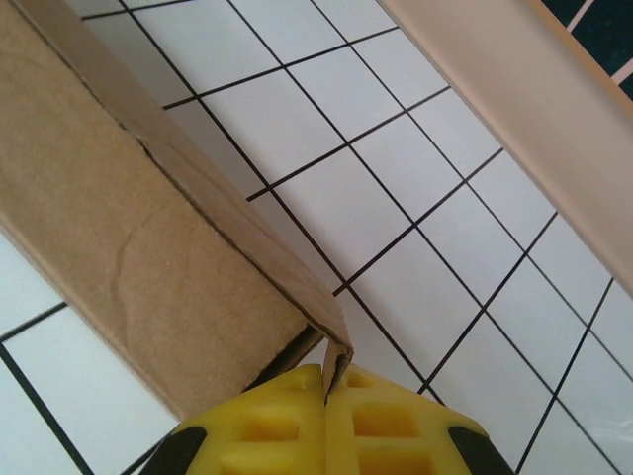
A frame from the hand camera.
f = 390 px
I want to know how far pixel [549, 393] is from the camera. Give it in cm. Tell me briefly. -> Roughly 34.9 centimeters from the viewpoint.
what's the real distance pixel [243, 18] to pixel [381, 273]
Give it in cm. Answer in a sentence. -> My estimate is 28.5 centimeters.
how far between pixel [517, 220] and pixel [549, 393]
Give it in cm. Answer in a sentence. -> I'd say 17.9 centimeters.
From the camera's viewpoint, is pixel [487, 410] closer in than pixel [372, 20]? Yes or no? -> Yes.
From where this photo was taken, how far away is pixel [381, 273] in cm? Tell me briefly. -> Depth: 32.9 centimeters.
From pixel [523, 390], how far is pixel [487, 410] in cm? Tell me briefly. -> Roughly 4.9 centimeters.
